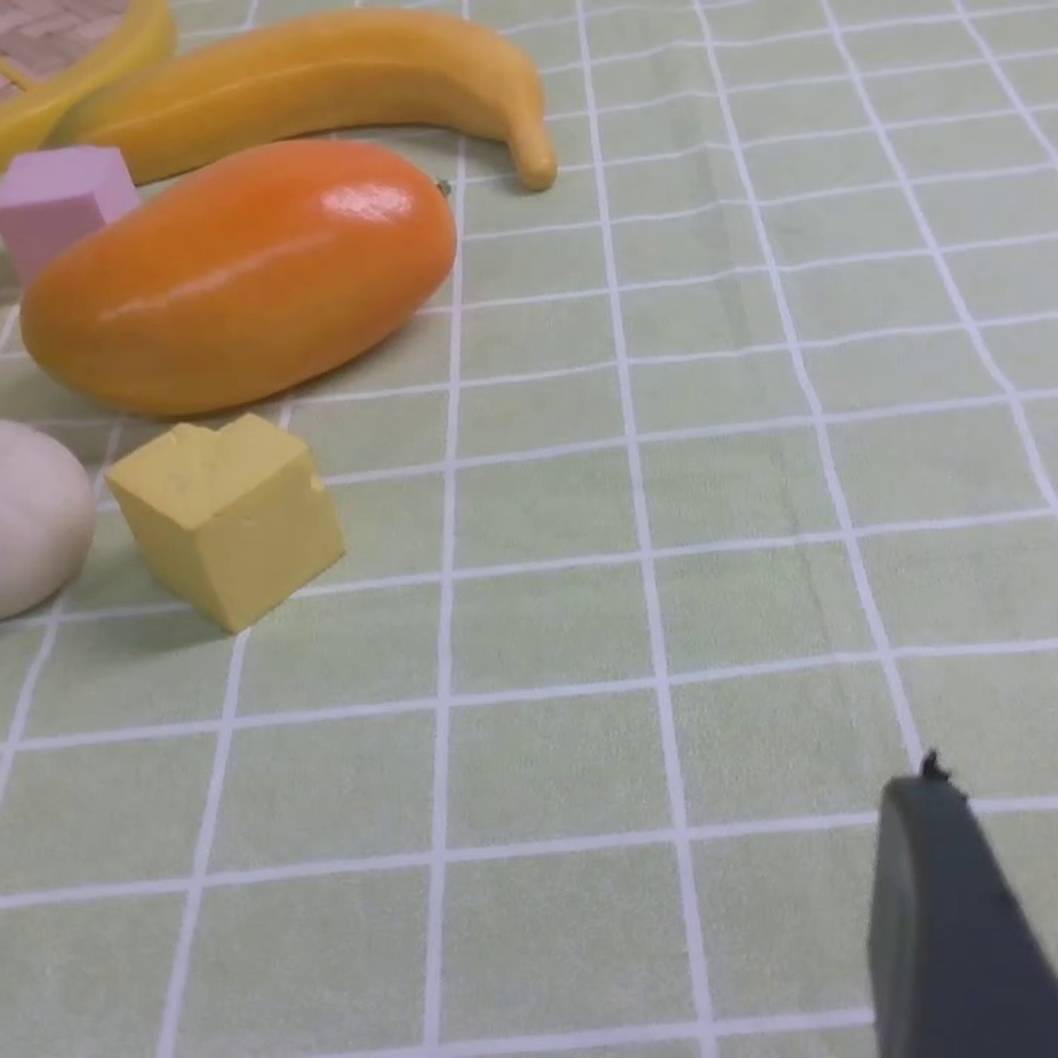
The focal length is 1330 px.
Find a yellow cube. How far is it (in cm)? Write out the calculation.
Pixel: (222, 497)
Edge pixels: (178, 424), (282, 598)
Size in the image = sqrt((282 - 178)^2 + (598 - 424)^2) = 203 px
True size: about 4.7 cm
Depth = focal length * true size / size in the image = 1330 * 4.7 / 203 = 30.8 cm
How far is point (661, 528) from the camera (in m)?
0.319
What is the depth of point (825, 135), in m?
0.446
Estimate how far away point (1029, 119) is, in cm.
43.7
